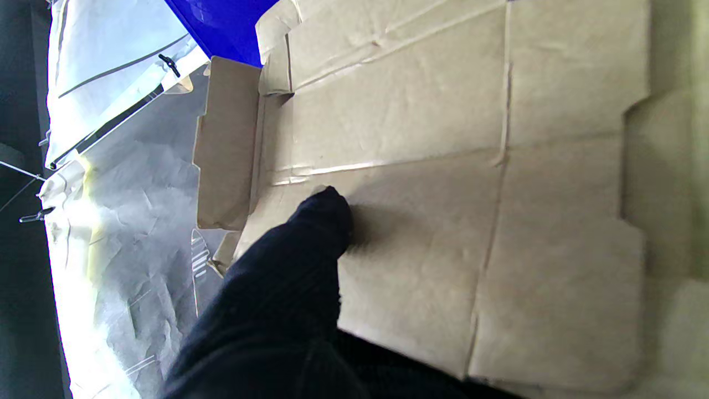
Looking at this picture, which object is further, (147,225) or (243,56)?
(147,225)

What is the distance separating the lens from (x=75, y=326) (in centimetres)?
82.9

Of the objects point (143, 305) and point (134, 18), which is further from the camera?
point (134, 18)

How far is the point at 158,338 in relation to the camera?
0.739 metres

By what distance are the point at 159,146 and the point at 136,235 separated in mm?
304

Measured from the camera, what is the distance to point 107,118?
114.8 centimetres

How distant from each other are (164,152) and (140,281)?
1.381 feet

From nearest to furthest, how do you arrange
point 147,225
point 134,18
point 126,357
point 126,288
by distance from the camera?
point 126,357, point 126,288, point 147,225, point 134,18

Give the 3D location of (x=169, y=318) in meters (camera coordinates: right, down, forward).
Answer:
(-0.450, 0.267, 0.757)

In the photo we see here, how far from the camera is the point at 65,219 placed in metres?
1.032

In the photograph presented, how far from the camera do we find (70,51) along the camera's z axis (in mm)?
1291

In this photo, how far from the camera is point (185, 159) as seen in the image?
0.951 meters

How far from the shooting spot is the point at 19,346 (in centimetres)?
162.1

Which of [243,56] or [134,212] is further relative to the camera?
[134,212]

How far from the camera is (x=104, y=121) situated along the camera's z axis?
1148 mm

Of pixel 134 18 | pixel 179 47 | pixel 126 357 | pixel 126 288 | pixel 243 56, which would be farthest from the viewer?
pixel 134 18

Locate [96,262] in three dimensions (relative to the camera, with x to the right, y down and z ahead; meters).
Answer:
(-0.766, 0.153, 0.911)

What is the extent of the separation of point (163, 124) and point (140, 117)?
0.437 feet

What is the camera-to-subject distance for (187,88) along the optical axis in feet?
3.556

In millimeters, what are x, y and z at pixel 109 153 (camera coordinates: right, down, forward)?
(-864, -211, 1088)

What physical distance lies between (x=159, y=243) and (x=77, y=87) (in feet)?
2.959

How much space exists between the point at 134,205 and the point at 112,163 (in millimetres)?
235

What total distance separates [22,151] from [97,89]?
2.040 metres
